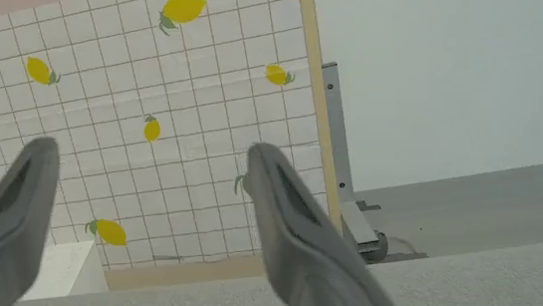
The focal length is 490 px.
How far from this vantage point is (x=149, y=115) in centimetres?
85.1

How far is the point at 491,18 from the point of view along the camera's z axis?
3.358 feet

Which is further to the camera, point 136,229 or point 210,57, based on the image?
point 136,229

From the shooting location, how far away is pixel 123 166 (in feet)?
2.90

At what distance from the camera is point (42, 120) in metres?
0.84

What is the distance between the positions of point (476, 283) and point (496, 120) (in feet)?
2.50

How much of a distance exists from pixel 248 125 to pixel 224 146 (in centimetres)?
5.7

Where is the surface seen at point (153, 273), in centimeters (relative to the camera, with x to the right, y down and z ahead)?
(-23.0, 24.2, 96.9)

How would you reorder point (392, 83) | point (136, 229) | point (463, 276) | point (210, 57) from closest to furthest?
point (463, 276)
point (210, 57)
point (136, 229)
point (392, 83)

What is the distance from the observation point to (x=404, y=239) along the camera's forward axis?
1079mm

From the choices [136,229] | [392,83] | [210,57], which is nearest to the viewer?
[210,57]

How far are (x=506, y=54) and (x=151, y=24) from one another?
0.68 meters

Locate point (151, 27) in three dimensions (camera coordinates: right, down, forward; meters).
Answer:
(-0.195, -0.210, 0.793)

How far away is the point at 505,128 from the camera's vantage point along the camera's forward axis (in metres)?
1.11

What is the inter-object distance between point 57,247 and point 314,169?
1.700 feet

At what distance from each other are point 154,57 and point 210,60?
9.5 cm

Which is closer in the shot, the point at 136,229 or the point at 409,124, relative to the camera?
the point at 136,229

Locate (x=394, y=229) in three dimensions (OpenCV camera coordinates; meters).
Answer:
(0.239, 0.154, 1.119)

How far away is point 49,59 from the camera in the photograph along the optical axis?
796mm

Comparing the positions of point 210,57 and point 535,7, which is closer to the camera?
point 210,57

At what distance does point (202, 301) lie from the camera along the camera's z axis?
407 millimetres

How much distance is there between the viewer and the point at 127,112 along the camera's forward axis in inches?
33.25

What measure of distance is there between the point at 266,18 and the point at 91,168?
42.0 cm
